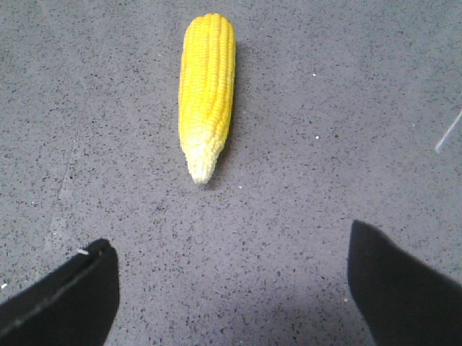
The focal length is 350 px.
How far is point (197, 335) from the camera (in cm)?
23.5
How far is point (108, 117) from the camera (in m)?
0.339
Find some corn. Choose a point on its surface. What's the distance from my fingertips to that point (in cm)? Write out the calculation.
Where the fingertips would meet: pixel (237, 262), depth ≈ 11.7 cm
Corn: pixel (209, 48), depth ≈ 32.4 cm
Forward = object depth − fingertip depth = 32.4 − 11.7 = 20.7 cm
Right of the fingertips ≈ -2.0 cm
Down from the fingertips ≈ -13.7 cm
Distance = √(forward² + right² + down²) = √(20.7² + (-2.0)² + (-13.7)²) = 24.9 cm
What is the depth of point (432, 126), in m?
0.330
